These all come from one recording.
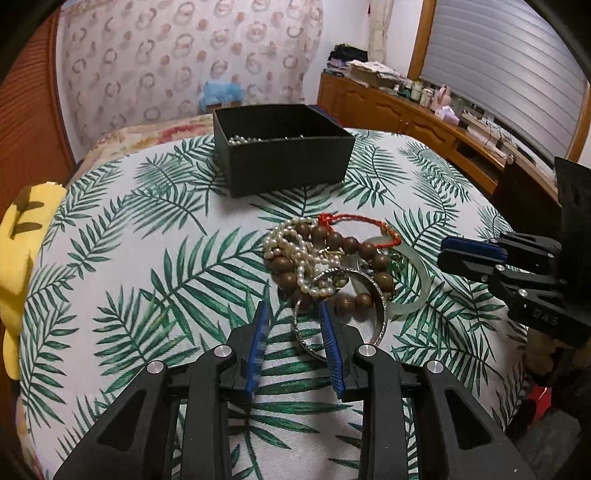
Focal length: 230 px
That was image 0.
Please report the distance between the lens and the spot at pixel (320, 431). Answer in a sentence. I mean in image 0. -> From the lens, the spot at pixel (320, 431) is about 9.7 cm away.
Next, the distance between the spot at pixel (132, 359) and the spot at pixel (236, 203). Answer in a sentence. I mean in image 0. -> The vector from the spot at pixel (132, 359) to the spot at pixel (236, 203) has a length of 15.8 cm.
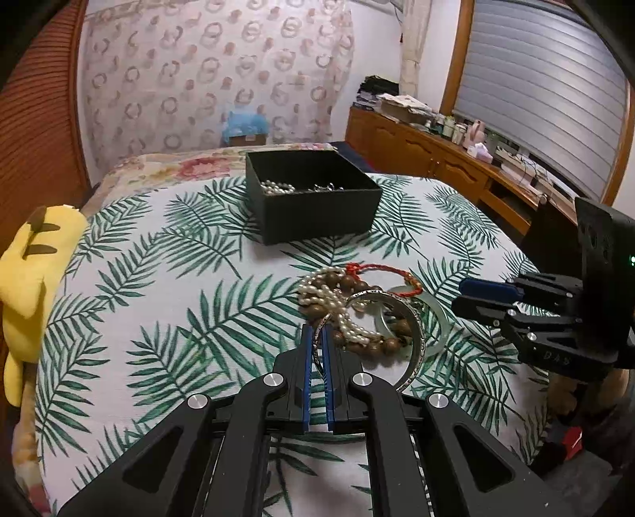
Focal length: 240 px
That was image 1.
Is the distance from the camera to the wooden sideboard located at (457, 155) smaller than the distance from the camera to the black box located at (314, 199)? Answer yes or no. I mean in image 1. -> No
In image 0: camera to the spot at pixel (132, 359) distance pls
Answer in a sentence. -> Relative to the camera, the spot at pixel (132, 359) sits at a depth of 10.4 cm.
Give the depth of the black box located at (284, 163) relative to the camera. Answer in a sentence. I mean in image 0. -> Looking through the camera, the black box located at (284, 163) is about 19.6 cm away.
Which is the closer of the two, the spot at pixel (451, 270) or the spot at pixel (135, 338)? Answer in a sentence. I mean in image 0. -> Of the two, the spot at pixel (451, 270) and the spot at pixel (135, 338), the one nearest the camera is the spot at pixel (135, 338).
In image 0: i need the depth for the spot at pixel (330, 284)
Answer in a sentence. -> Along the camera's viewing axis, the spot at pixel (330, 284) is 14.4 cm out.
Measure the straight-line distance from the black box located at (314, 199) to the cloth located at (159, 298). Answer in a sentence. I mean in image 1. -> The estimated distance from the cloth located at (159, 298) to the black box located at (314, 199) is 16.5 cm.
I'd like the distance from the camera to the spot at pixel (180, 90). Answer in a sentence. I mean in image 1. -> The spot at pixel (180, 90) has a depth from the camera of 127.7 cm.
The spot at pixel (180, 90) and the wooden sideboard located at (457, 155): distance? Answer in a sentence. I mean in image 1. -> From the spot at pixel (180, 90) to the wooden sideboard located at (457, 155) it is 201.4 cm.
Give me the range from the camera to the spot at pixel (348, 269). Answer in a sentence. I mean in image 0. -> In camera coordinates, the spot at pixel (348, 269) has a depth of 14.6 cm.
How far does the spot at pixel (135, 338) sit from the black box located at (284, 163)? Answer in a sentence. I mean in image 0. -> The 3D distance between the black box located at (284, 163) and the spot at pixel (135, 338) comes to 18.7 cm.
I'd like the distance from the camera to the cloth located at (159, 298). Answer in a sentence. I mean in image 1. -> Relative to the camera, the cloth located at (159, 298) sits at a depth of 17.6 cm.
